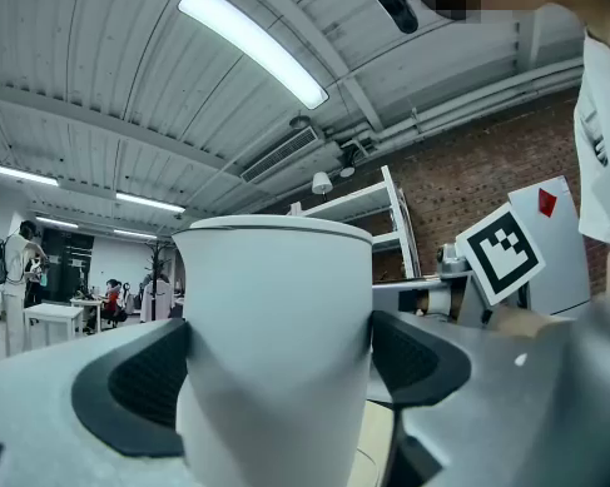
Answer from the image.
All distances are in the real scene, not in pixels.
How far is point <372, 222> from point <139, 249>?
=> about 550 cm
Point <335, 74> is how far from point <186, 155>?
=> about 192 cm
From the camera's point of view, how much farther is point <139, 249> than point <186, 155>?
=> about 204 cm
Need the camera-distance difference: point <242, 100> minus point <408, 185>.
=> about -42 cm
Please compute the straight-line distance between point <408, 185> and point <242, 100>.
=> about 201 cm
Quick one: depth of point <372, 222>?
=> about 219 cm
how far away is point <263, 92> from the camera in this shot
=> about 150 cm
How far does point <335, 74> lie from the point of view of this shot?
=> about 138 cm
